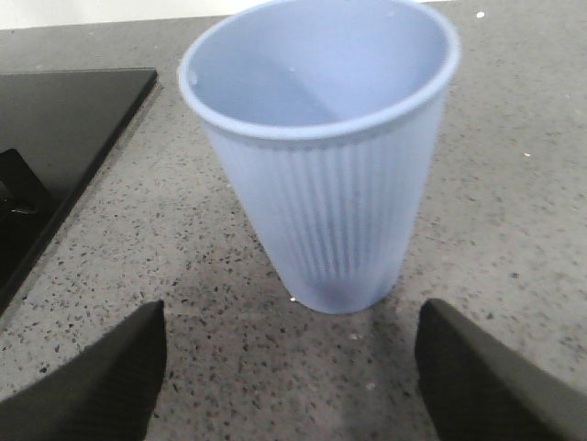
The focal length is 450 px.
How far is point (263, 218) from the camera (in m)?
0.143
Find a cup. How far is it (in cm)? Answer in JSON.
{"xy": [321, 147], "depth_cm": 11.3}
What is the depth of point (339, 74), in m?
0.175
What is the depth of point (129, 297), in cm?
21.5
